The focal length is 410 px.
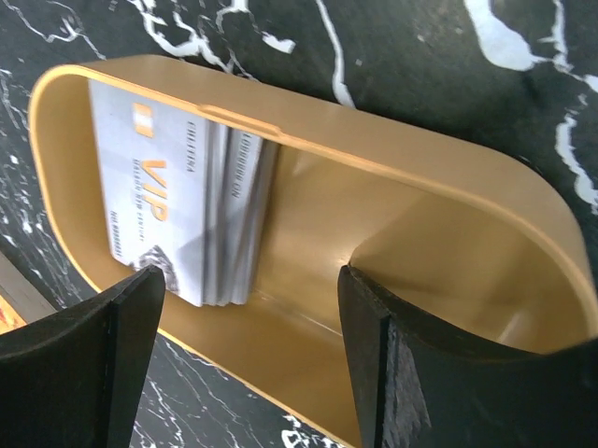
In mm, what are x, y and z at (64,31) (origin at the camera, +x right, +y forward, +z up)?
(-106, 176, 88)

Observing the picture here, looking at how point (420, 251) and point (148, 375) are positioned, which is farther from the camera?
point (148, 375)

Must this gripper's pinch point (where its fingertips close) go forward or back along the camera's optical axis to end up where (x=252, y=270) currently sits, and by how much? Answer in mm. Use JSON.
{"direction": "forward", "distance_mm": 23}

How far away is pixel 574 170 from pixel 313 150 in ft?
0.23

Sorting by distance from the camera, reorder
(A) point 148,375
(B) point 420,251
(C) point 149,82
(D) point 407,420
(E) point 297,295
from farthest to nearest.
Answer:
(A) point 148,375 > (E) point 297,295 > (B) point 420,251 > (C) point 149,82 > (D) point 407,420

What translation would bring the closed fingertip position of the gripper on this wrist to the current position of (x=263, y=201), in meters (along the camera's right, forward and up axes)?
(0.006, 0.003, 0.028)

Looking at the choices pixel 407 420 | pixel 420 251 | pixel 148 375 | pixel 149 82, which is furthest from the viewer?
pixel 148 375

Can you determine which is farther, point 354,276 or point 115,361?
point 354,276

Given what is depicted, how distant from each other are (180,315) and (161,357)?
12.1 centimetres

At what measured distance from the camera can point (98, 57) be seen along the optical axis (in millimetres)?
174

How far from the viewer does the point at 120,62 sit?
0.13 m

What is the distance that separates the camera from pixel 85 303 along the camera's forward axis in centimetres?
10.0

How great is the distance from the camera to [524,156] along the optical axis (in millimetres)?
116

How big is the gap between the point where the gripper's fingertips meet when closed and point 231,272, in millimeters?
18

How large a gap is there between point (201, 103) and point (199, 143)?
0.02 metres

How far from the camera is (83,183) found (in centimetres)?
17.1

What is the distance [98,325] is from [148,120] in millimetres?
74

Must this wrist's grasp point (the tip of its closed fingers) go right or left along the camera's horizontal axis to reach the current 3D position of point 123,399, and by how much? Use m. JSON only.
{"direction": "left", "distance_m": 0.028}

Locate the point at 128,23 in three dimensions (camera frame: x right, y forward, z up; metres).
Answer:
(-0.069, 0.158, 0.081)

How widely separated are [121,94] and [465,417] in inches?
5.26

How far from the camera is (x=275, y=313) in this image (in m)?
0.18

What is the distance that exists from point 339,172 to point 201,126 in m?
0.05

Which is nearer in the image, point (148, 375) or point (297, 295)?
point (297, 295)

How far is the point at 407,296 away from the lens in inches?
6.00

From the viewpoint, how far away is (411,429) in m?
0.08

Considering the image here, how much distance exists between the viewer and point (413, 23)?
0.374 ft

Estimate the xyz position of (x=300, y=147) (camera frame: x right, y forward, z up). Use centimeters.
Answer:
(0.0, 9.8, 1.8)
